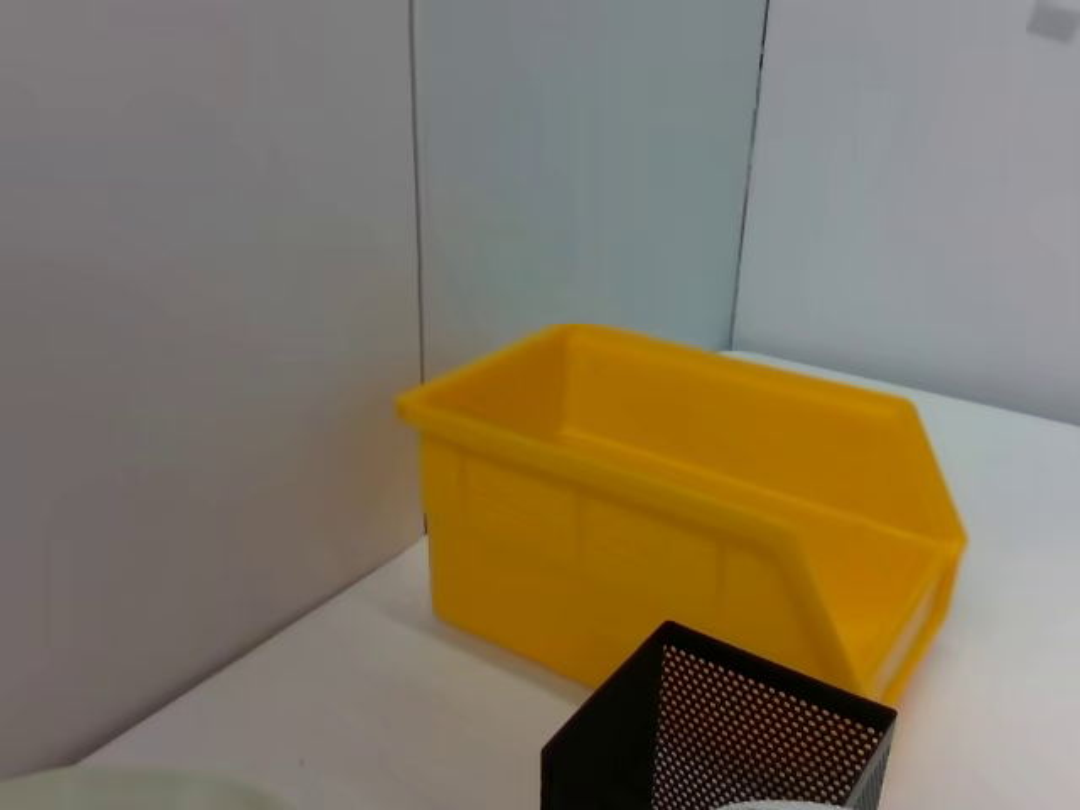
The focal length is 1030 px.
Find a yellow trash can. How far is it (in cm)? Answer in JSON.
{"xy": [625, 481], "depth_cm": 39.4}
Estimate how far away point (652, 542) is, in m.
0.403
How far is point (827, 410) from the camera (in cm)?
47.9
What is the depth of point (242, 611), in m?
0.482
